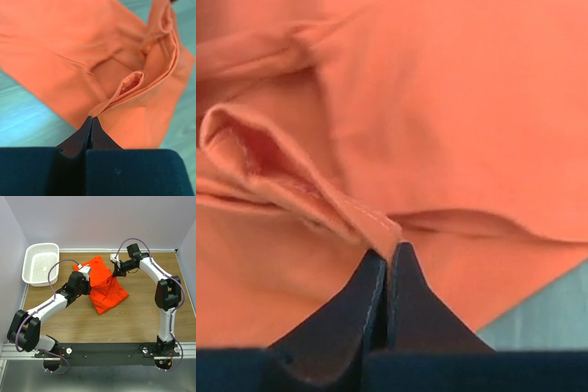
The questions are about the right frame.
measured depth of the t-shirt at (521, 57) - 10.5 inches
depth at the point at (311, 139) - 10.3 inches
the point at (478, 334) z-depth - 10.2 inches
viewer distance to the point at (561, 261) - 10.2 inches
the point at (571, 232) / the t-shirt at (521, 57) distance - 3.5 inches
